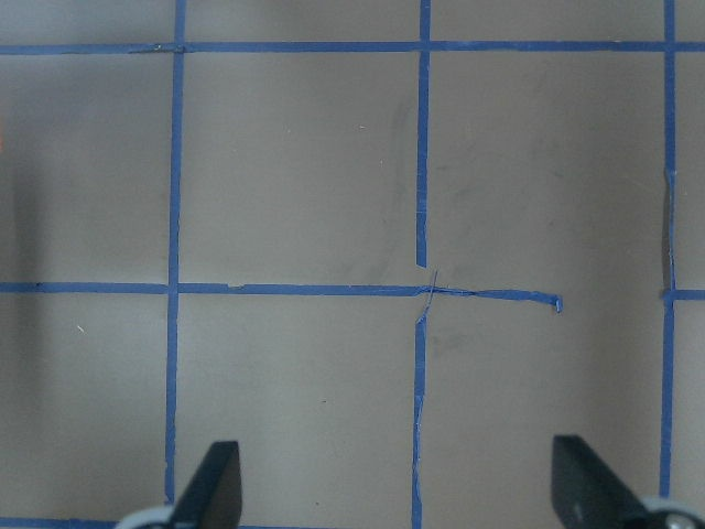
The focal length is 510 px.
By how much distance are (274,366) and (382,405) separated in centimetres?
11.0

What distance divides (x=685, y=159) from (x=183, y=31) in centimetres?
49.7

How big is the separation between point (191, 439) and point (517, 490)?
31.6 centimetres

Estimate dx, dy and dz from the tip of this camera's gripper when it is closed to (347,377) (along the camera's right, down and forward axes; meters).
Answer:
(-0.018, 0.048, 0.330)

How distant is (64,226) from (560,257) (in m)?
0.481

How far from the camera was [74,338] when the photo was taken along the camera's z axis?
1.640 feet

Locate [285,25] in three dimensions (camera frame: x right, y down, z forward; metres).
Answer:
(-0.066, -0.234, 0.495)

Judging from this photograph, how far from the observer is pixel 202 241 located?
0.496 meters

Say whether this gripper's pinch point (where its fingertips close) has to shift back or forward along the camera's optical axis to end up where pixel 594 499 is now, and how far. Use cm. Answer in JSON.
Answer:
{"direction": "back", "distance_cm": 4.1}

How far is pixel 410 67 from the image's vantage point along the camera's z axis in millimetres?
490

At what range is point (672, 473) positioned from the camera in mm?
479

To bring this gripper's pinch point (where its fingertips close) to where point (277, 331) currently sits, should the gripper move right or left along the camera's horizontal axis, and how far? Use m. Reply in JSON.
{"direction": "left", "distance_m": 0.086}

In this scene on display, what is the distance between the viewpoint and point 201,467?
129mm

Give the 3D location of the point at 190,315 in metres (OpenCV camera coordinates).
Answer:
(-0.159, 0.047, 0.496)

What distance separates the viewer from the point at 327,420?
49.1cm

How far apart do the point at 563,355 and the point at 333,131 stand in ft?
1.004

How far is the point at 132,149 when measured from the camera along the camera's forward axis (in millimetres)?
499

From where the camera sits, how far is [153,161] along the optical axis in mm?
498

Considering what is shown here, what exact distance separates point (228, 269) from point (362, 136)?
18.3 cm

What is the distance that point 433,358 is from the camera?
48.8 centimetres

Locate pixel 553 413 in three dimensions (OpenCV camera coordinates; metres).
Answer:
(0.189, 0.139, 0.484)

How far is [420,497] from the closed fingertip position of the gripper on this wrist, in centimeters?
36.9
